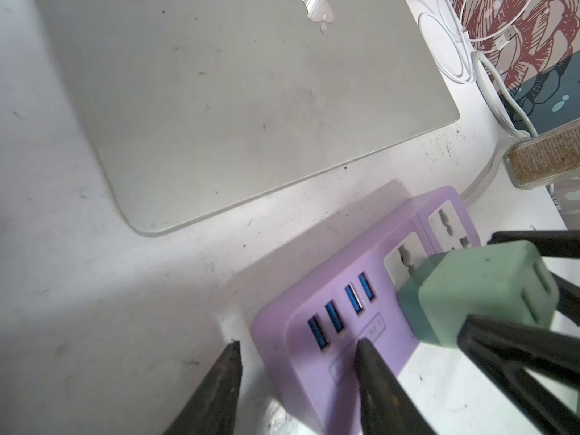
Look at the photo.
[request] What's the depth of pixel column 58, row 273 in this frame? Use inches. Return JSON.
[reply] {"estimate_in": 3.3}
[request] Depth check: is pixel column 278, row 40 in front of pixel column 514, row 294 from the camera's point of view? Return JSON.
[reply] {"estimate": false}
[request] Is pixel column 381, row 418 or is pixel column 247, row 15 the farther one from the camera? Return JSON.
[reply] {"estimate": "pixel column 247, row 15"}
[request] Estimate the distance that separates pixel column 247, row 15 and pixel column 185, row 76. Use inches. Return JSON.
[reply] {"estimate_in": 2.3}
